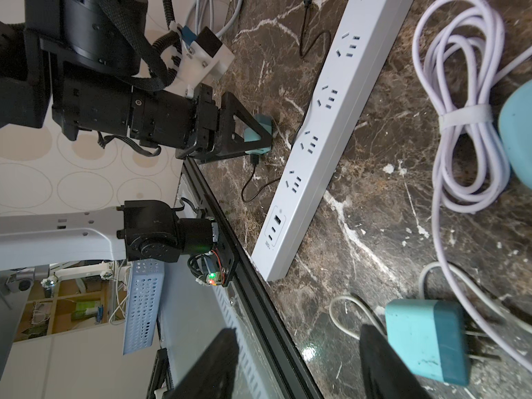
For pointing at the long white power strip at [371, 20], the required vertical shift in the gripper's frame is up.
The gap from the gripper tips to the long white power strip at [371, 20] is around 8.7 in.
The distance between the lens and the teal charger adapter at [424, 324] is 5.8 in.
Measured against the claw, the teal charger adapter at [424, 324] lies right.
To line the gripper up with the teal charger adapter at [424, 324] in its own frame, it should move 3.1 in right and 1.6 in down.
